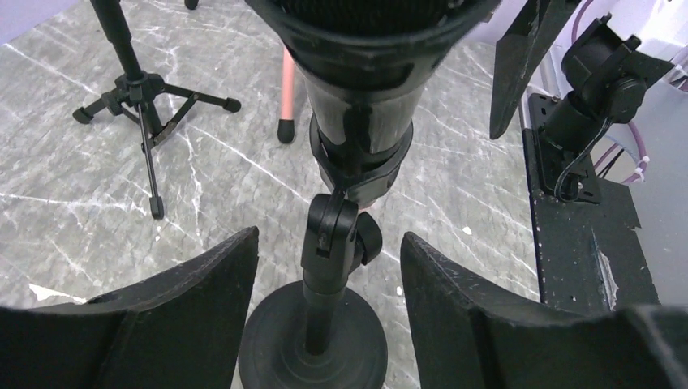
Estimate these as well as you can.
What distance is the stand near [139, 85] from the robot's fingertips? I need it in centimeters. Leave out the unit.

27.4

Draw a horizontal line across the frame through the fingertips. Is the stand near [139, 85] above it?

yes

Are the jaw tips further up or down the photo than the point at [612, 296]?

up

